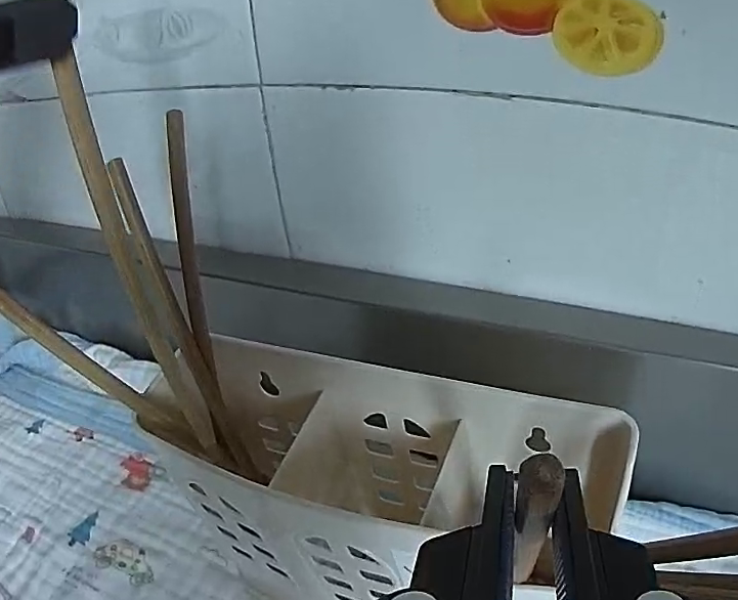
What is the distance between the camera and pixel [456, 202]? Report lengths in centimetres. 31.0
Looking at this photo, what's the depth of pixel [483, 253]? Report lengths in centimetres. 32.1
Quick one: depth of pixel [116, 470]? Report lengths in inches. 16.3
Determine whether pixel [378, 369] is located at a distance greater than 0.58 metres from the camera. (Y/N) N
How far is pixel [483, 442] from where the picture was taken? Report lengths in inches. 9.8
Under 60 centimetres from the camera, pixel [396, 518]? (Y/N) Y
